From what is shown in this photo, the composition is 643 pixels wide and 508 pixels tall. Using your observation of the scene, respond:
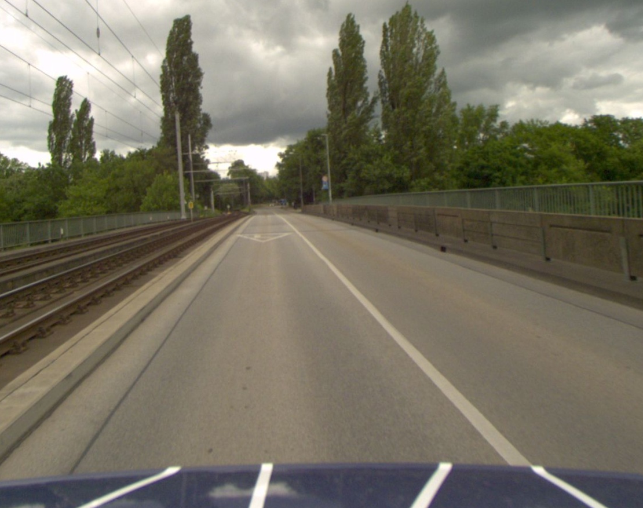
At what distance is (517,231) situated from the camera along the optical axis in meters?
10.4

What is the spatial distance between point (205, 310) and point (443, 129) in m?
62.9

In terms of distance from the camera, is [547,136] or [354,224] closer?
[354,224]

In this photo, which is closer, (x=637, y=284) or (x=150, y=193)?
(x=637, y=284)

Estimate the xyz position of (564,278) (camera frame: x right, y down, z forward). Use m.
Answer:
(3.70, 0.34, 8.64)

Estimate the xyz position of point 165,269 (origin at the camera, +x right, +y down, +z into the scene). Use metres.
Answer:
(-3.98, 0.37, 13.11)

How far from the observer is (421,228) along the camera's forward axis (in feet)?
54.8

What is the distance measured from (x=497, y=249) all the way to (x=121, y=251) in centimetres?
1184

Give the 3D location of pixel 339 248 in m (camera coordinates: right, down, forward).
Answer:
(0.48, -0.21, 16.65)

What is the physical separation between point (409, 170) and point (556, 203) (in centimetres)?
5662

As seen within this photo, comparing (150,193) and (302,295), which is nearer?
(302,295)

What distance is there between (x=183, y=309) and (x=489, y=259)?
646 cm

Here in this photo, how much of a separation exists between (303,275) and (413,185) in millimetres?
59798

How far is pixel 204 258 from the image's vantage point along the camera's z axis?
533 inches

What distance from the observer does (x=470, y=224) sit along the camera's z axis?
1260 cm

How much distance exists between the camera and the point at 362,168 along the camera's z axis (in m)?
69.4

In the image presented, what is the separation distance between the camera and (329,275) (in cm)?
1116

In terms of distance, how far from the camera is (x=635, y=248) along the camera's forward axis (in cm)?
716

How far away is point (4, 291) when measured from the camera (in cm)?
940

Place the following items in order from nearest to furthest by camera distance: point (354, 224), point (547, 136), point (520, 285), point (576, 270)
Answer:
point (576, 270)
point (520, 285)
point (354, 224)
point (547, 136)

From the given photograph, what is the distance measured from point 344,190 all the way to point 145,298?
219 ft

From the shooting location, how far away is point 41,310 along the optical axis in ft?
27.6

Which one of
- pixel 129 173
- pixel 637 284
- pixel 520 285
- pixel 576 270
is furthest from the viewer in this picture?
pixel 129 173
